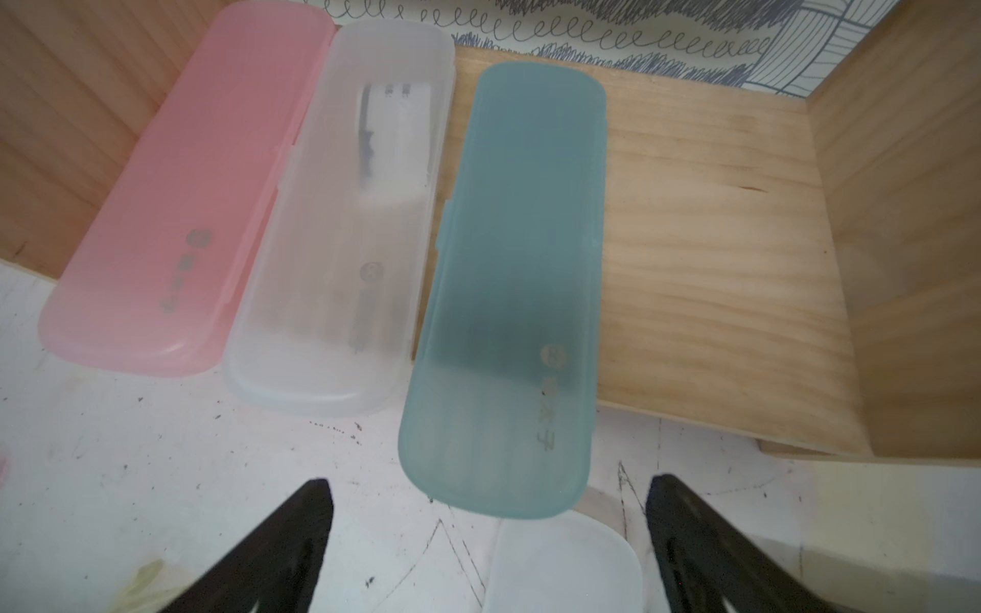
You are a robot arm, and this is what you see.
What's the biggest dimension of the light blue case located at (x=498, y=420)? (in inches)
8.4 inches.
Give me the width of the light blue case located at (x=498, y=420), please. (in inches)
2.9 inches.
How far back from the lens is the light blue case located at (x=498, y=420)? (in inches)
5.2 inches.
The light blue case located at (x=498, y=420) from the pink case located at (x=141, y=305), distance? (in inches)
6.1 inches.
